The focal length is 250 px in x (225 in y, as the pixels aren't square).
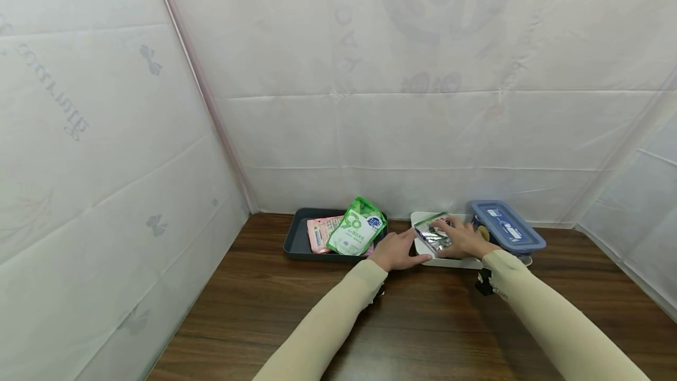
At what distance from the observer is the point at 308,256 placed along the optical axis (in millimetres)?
633

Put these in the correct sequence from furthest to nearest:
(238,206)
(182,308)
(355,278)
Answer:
(238,206) → (182,308) → (355,278)

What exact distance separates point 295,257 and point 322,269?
7.9 cm

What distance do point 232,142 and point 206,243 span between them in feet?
0.89

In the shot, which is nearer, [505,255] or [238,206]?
[505,255]

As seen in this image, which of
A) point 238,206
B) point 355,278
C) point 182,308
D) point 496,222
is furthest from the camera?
point 238,206

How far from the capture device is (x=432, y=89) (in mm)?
492

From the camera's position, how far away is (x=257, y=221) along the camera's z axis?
757 millimetres

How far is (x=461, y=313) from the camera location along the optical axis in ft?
1.70

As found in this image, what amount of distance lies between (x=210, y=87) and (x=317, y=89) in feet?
0.73

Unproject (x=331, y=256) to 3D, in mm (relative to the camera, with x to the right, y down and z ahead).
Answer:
(-37, 187, 632)

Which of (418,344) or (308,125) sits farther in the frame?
(308,125)

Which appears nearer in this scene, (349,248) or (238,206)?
(349,248)

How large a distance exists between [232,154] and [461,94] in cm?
55.3

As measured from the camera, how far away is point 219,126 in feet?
1.92

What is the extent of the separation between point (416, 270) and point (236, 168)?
56.2cm

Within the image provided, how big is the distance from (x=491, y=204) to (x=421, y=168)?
0.23m

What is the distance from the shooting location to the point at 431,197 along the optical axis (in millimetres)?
701

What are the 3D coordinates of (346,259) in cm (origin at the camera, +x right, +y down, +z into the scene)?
(0.1, 19.8, 63.4)

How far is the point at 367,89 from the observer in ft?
1.66

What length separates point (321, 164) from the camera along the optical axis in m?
0.64

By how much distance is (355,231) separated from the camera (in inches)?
24.85

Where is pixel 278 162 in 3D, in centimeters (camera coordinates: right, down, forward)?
(-17.4, -7.7, 64.1)
